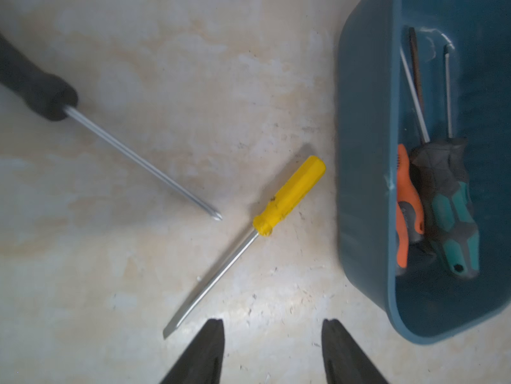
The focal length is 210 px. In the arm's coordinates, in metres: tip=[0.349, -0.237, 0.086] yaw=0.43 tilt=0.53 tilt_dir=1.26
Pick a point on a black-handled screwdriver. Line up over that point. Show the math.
Black-handled screwdriver: pixel (45, 98)
Spot straight below the gripper: (232, 268)
Gap right in the picture ≈ -0.092 m
Gap up in the picture ≈ 0.096 m
Picture right, in the arm's axes = (cos(yaw), sin(yaw)) = (cos(0.43), sin(0.43)) = (0.909, 0.417)
Picture up, in the arm's axes = (-sin(yaw), cos(yaw)) = (-0.417, 0.909)
Move = gap right * picture right + gap up * picture up = -0.092 * (0.909, 0.417) + 0.096 * (-0.417, 0.909) = (-0.124, 0.049) m
New position = tip + move = (0.349, -0.237) + (-0.124, 0.049) = (0.225, -0.188) m
Length of the move = sqrt((-0.124)^2 + 0.049^2) = 0.133 m
Lined up already (within 0.02 m)? 0.133 >= 0.02, so no
